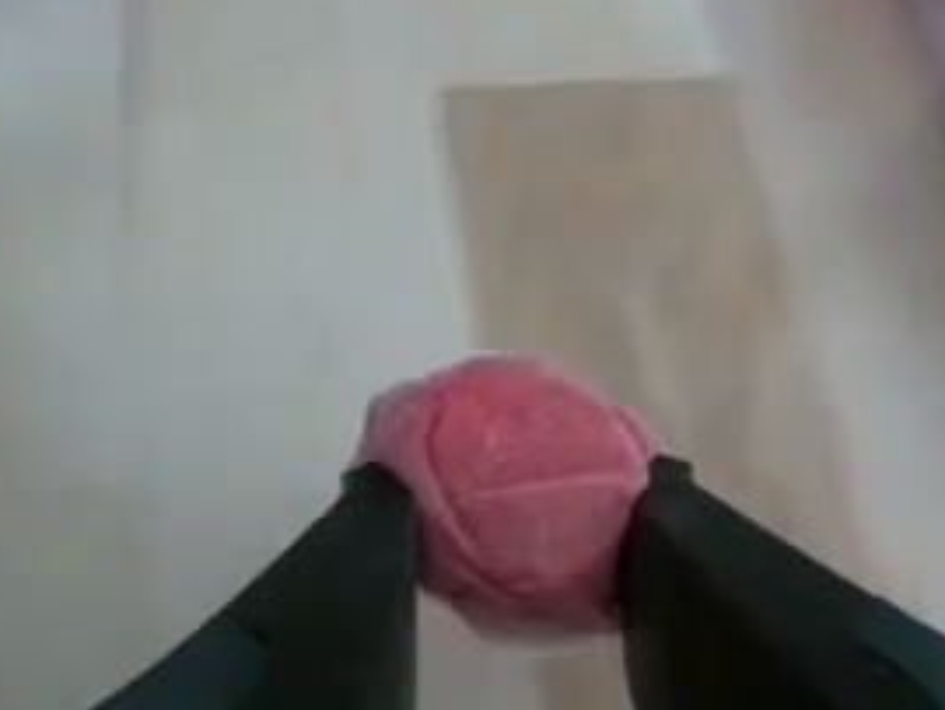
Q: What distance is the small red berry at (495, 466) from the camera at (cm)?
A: 10.1
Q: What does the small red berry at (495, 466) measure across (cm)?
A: 2.5
